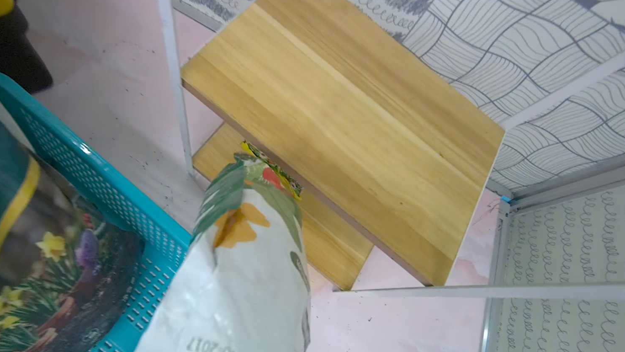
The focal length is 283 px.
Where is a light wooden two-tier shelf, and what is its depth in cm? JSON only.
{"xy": [350, 107], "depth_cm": 28.0}
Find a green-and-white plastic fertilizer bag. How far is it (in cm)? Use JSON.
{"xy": [226, 312], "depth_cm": 7.2}
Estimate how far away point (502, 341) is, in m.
0.52
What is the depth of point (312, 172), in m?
0.25
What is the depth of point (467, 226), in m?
0.27
